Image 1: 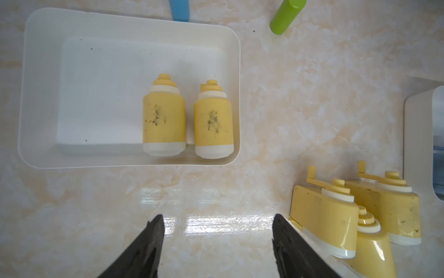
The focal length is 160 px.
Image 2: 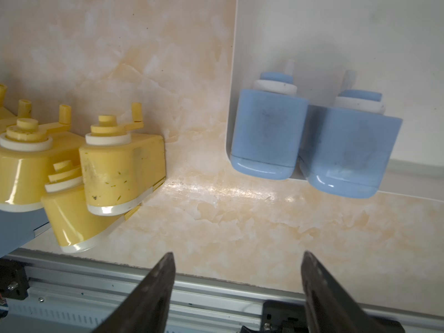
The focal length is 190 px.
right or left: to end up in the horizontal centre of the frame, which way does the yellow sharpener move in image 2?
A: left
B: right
B
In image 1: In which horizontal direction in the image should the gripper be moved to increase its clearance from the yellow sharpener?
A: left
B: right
A
